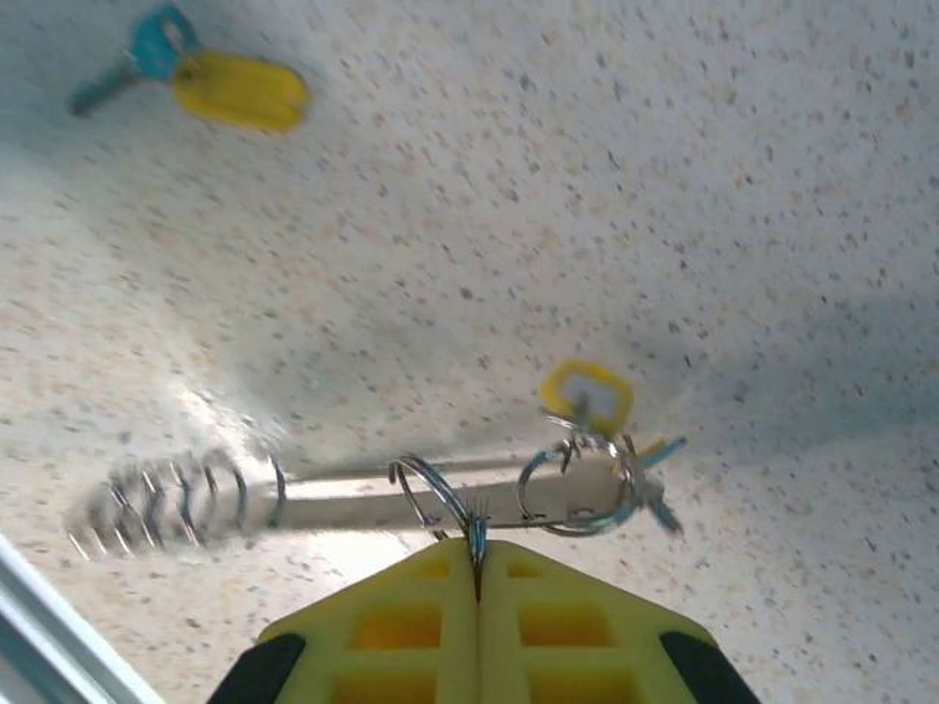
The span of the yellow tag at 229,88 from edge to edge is 23 mm.
